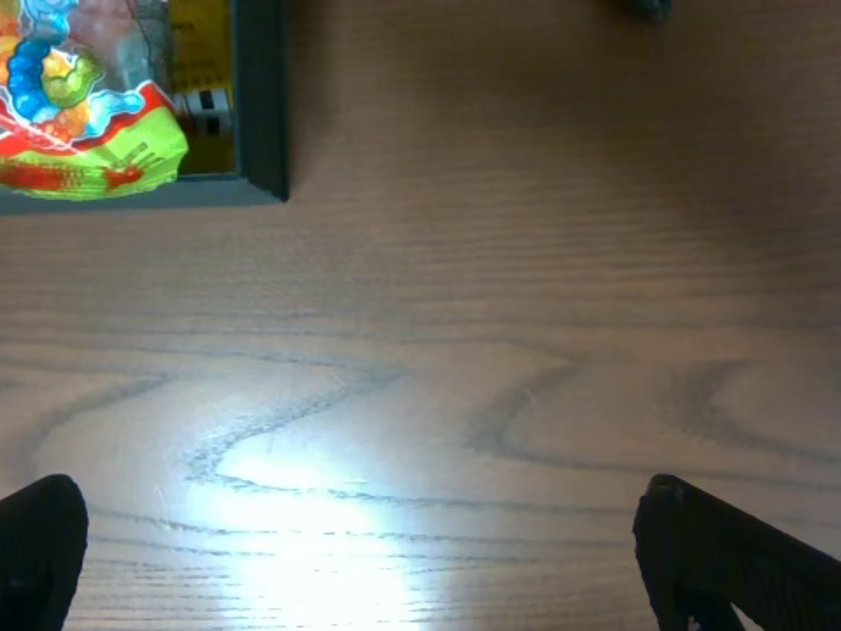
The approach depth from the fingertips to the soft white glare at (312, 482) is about 5.8 inches.
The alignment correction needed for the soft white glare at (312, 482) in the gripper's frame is 0.9 inches to the left and 4.7 inches down.
